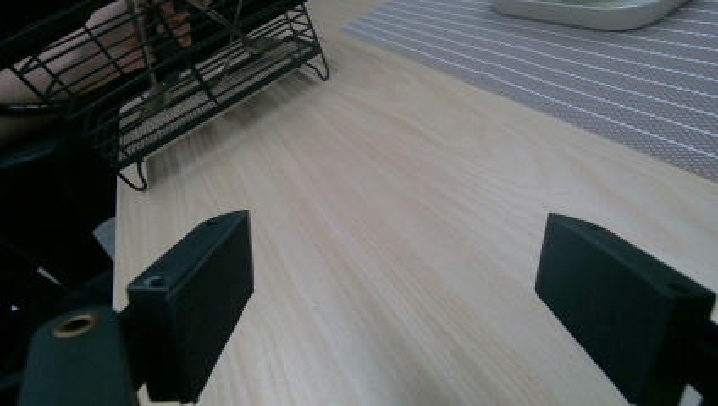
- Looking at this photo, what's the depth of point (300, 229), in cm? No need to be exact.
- Looks like 22 cm.
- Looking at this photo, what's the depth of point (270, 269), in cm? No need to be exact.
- Looks like 20 cm.
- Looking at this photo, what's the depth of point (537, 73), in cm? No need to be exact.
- Looks like 24 cm.
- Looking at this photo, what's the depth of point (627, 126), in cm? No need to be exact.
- Looks like 19 cm.
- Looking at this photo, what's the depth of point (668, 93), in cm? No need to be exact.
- Looks like 19 cm.
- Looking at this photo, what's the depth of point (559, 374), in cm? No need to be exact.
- Looks like 12 cm.
